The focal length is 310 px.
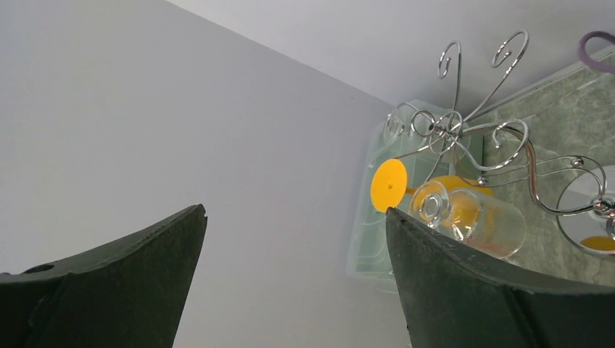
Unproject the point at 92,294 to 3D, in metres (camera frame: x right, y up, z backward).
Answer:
(-0.049, -0.027, -0.071)

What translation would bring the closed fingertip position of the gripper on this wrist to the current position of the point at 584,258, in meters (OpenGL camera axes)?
(0.440, -0.111, -0.333)

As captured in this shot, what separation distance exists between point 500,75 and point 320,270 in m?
0.62

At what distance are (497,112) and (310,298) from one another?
625mm

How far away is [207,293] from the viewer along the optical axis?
2.134ft

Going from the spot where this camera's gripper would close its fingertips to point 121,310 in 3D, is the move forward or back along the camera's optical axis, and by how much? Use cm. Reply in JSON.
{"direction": "back", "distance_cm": 6.7}

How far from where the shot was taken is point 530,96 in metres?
0.68

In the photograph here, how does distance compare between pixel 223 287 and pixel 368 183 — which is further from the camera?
pixel 368 183

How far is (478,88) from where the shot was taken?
782mm

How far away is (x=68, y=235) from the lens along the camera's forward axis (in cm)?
59.0

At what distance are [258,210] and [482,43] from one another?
0.61 m

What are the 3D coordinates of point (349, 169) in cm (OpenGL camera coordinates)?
(11.5, 1.8, -83.2)

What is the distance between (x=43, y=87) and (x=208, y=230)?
0.45 meters

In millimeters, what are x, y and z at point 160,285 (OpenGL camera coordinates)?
(-49, -37, -104)

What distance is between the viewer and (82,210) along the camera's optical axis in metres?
0.61

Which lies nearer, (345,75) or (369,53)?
(369,53)

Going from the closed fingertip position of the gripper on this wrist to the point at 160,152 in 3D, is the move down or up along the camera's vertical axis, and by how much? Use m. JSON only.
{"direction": "up", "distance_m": 0.069}

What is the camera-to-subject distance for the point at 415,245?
10.9 centimetres

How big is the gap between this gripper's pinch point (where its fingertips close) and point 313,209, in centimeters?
62.6

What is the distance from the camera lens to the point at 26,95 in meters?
0.62

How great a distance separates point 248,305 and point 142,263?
2.086 feet

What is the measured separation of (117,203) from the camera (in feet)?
2.07

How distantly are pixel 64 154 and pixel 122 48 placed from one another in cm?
26.8

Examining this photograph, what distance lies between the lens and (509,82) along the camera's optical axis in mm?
738

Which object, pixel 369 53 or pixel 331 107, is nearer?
pixel 369 53
